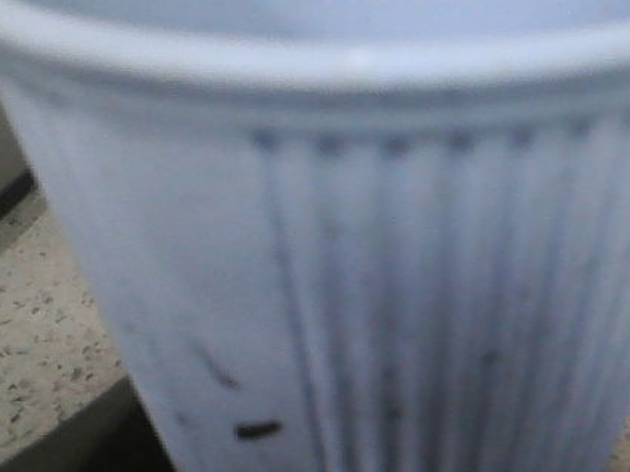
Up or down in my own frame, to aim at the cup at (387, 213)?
Up
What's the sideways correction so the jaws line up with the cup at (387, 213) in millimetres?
Left: 4mm
